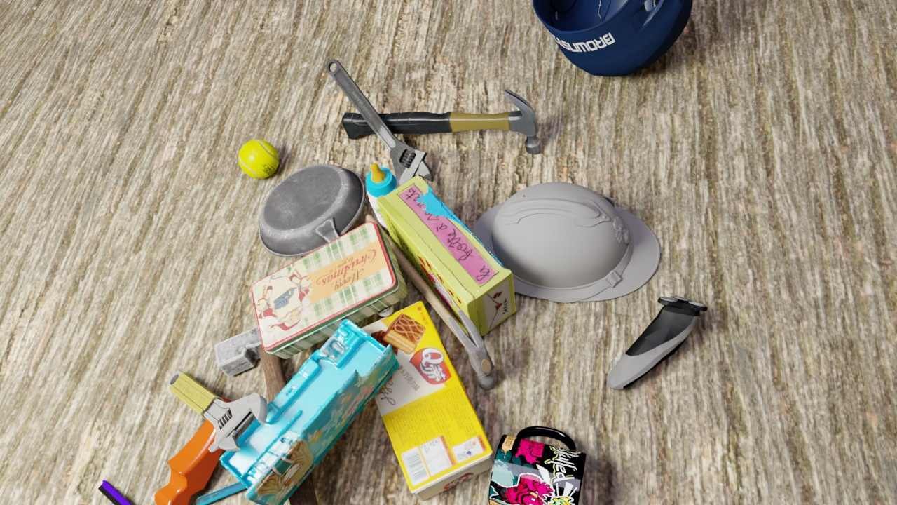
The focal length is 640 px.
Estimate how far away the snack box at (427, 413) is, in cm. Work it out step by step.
Endpoints: (381, 319), (458, 484)
Real size ≈ 23.6 cm
Size in the image = √((458 − 381)² + (484 − 319)²) = 182 px
Depth = focal length × real size ÷ size in the image = 640 × 23.6 ÷ 182 = 83.0 cm
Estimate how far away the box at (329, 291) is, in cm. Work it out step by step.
Endpoints: (257, 326), (395, 256)
Real size ≈ 20.9 cm
Size in the image = √((395 − 257)² + (326 − 256)²) = 155 px
Depth = focal length × real size ÷ size in the image = 640 × 20.9 ÷ 155 = 86.3 cm
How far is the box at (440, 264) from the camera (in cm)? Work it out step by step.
Endpoints: (389, 192), (506, 319)
Real size ≈ 24.1 cm
Size in the image = √((506 − 389)² + (319 − 192)²) = 173 px
Depth = focal length × real size ÷ size in the image = 640 × 24.1 ÷ 173 = 89.2 cm
